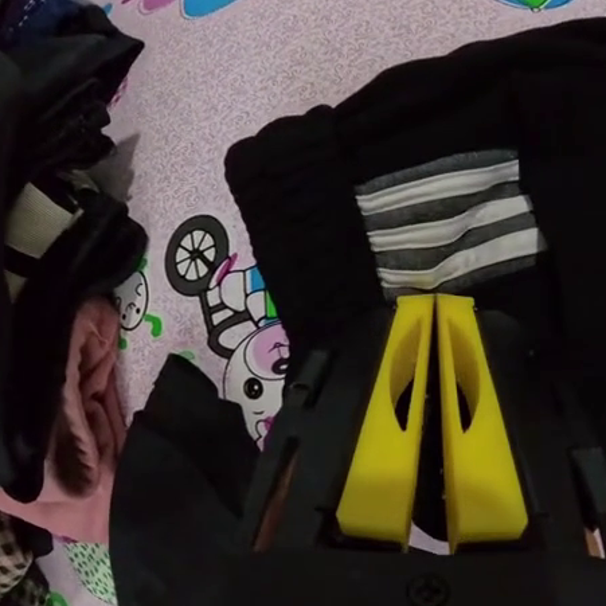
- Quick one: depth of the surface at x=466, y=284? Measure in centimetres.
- 15.2cm
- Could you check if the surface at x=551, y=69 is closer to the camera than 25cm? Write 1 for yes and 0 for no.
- 1
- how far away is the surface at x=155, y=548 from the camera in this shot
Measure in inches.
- 6.5in
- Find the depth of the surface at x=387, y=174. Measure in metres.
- 0.156m
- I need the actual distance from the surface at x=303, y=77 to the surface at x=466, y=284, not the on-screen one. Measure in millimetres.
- 155mm
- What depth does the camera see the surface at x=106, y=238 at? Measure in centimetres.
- 21.2cm
